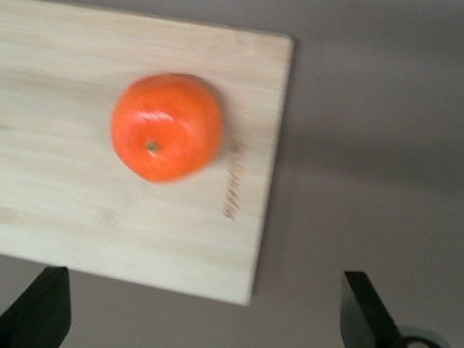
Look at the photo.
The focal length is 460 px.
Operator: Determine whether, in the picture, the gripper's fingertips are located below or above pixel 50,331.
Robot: above
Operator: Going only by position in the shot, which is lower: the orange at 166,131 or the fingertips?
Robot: the fingertips
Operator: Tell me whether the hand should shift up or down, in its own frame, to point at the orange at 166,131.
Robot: up
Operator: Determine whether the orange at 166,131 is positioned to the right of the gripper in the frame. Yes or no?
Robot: no
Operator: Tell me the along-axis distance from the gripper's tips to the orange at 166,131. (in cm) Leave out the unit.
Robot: 14
